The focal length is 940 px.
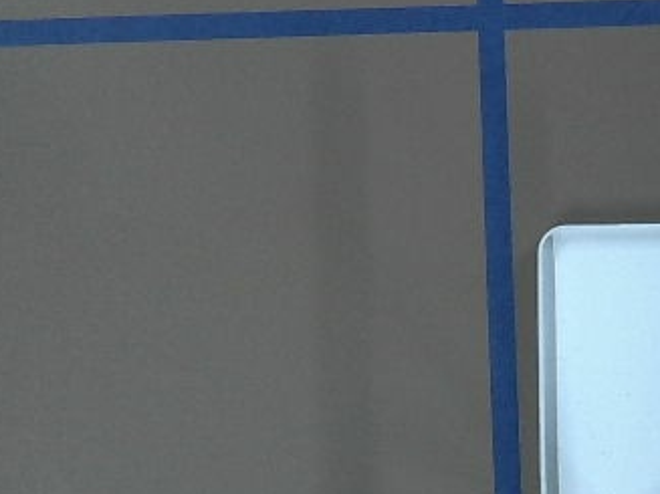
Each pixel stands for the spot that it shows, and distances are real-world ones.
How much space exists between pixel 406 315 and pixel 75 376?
0.127m

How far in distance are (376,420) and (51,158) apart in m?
0.159

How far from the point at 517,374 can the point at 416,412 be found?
1.60 inches

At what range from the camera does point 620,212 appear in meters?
0.345

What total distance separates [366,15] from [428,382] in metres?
0.141

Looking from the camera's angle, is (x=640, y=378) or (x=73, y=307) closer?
(x=640, y=378)

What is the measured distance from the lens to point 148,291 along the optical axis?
367 mm

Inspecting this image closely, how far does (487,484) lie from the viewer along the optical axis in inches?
13.92

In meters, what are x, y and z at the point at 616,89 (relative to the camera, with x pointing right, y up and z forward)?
(0.108, 0.060, 0.345)

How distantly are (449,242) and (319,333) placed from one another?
60mm

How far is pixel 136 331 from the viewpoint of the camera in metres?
0.368

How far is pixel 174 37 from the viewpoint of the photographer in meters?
0.364

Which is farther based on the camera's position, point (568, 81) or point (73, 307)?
point (73, 307)

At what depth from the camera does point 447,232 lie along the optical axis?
0.353 metres

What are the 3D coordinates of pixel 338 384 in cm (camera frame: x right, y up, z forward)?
(0.3, -5.2, 35.9)

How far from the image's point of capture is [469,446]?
1.161 feet

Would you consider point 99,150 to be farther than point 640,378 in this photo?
Yes

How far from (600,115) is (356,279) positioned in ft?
0.366

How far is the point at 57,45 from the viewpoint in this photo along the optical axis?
36.9 centimetres

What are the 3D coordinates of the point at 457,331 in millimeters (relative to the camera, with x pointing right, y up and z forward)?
(48, -32, 354)

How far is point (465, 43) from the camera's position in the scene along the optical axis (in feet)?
1.152
